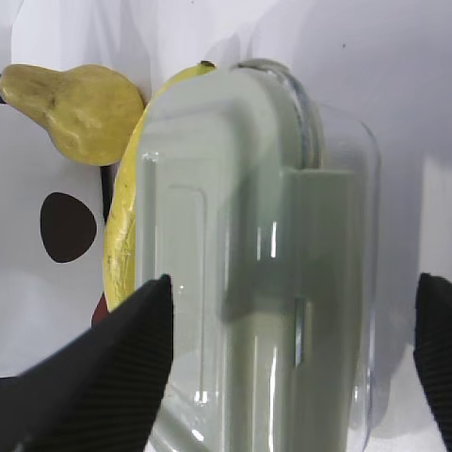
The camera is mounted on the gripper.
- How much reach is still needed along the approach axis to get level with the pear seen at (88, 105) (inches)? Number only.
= 8.1
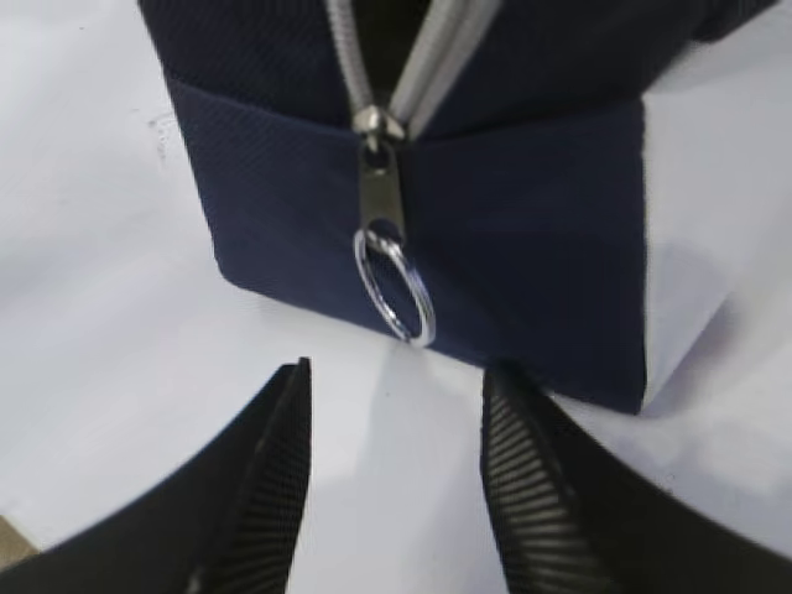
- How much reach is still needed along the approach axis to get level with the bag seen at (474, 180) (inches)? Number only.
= 0.7
